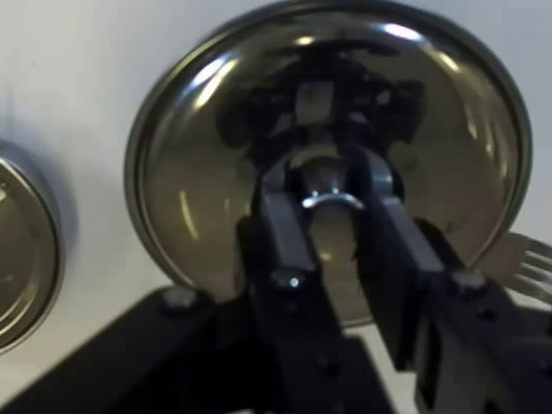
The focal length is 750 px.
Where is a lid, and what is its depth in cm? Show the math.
Pixel: (352, 64)
Endpoints: (126, 168), (525, 110)
Span in pixels = √((525 - 126)² + (168 - 110)²) = 403 px
Real span ≈ 10.4 cm
Depth = focal length · real span / span in pixels = 750 · 10.4 / 403 = 19.4 cm
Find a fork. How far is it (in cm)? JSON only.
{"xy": [534, 269], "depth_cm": 35.0}
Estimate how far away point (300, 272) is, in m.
0.13
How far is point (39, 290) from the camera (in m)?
0.32
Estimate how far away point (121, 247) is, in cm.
35.0
